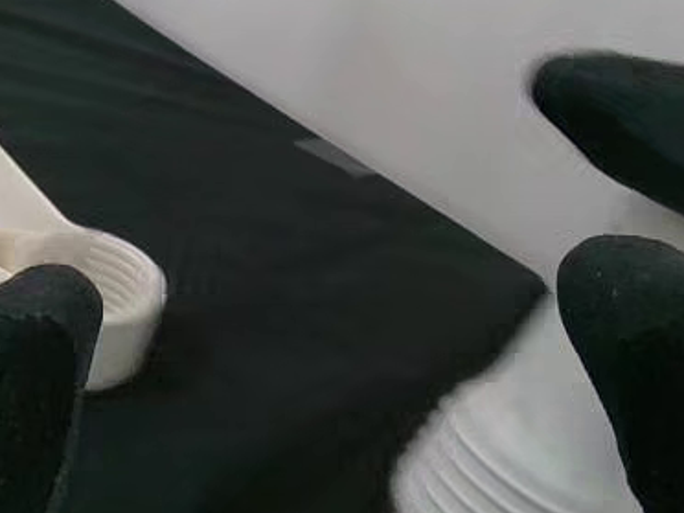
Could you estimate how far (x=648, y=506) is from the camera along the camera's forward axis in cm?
8.3

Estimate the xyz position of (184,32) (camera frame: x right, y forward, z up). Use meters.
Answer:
(-0.173, 0.798, 0.246)

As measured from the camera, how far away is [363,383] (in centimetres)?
39.1

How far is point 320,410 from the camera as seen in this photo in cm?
36.1

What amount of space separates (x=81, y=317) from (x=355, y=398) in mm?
297

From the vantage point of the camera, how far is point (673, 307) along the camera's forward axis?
81 millimetres

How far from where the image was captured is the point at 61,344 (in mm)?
82

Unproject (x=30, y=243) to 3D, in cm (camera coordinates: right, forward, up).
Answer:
(-13.5, 31.6, 0.5)

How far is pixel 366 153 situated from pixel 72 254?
1.352 ft

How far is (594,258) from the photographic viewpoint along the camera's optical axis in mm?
96

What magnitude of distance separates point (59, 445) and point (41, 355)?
1.1cm

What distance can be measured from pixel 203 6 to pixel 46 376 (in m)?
0.767

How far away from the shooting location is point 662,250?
0.293 feet

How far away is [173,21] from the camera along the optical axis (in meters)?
0.801

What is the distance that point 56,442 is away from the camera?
81mm

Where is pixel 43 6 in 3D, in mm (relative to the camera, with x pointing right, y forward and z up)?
(-309, 738, 258)
